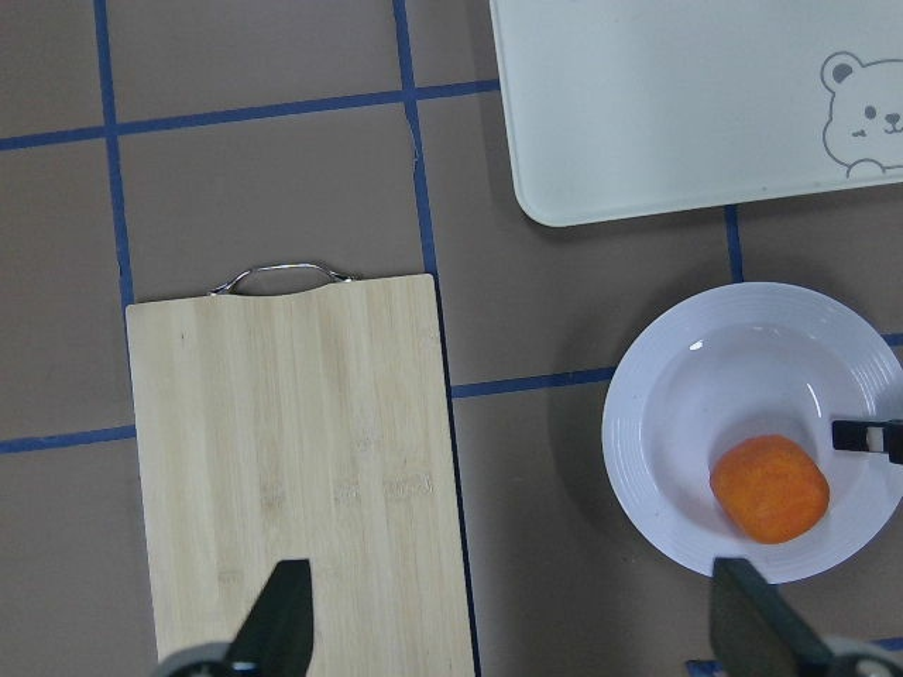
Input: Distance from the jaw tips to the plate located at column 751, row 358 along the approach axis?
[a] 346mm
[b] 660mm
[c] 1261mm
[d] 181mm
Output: [a]
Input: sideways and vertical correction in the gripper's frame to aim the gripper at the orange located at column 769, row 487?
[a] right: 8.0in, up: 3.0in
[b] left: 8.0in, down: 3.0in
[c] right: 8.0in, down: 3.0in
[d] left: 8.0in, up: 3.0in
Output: [c]
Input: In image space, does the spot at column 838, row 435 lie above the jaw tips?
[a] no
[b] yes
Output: [b]
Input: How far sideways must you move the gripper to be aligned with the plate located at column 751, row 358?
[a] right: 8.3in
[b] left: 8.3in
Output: [a]
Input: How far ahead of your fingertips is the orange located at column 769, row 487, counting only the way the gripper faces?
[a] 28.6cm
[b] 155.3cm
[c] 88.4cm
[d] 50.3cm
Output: [a]
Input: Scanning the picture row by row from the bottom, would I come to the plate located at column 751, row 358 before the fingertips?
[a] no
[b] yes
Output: [a]
